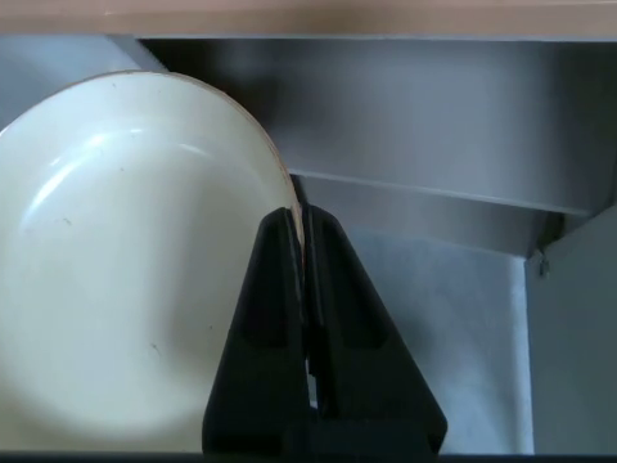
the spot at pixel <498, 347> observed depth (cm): 82.6
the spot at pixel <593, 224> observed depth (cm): 41.9
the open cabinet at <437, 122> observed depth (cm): 52.6
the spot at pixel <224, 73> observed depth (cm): 61.6
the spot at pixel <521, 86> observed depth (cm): 50.8
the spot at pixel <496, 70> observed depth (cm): 51.9
